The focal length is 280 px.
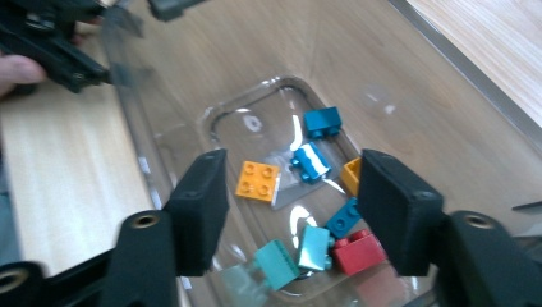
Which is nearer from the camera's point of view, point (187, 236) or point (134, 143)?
point (187, 236)

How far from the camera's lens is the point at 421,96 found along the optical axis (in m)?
0.171

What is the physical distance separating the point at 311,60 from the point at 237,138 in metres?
0.106

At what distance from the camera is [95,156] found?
10.88 inches

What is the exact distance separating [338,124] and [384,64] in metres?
0.072

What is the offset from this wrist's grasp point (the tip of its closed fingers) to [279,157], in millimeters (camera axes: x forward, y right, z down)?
(147, 0, -2)

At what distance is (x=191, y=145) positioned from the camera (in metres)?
0.272

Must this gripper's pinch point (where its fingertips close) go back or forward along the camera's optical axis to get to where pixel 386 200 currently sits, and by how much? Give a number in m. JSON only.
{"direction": "back", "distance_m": 0.032}

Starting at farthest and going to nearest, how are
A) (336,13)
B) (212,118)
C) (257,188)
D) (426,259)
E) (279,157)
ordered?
(212,118) > (279,157) > (257,188) > (336,13) > (426,259)

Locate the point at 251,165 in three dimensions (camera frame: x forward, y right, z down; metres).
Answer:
(0.243, -0.017, 0.011)

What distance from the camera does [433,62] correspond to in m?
0.148

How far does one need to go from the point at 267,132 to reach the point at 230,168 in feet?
0.164

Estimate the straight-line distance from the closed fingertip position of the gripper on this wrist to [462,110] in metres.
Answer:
0.103

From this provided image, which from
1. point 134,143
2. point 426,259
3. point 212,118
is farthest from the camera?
point 212,118

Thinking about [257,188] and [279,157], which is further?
[279,157]

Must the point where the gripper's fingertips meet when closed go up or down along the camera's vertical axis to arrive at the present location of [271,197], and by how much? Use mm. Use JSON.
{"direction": "down", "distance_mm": 31}

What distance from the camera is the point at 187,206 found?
0.071 meters

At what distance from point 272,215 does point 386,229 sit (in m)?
0.166

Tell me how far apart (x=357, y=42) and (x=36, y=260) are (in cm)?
32.1

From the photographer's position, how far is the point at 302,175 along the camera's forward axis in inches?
9.71

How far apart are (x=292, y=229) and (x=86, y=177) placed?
0.204 m

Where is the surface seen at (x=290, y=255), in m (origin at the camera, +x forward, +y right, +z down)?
(0.226, 0.017, 0.083)

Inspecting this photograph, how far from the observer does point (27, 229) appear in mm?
252

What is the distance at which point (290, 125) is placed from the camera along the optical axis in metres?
0.272

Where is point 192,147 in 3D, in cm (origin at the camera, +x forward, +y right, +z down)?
(27.1, -7.6, -0.5)

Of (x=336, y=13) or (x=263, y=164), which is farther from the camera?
(x=263, y=164)

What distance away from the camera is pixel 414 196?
0.069 m
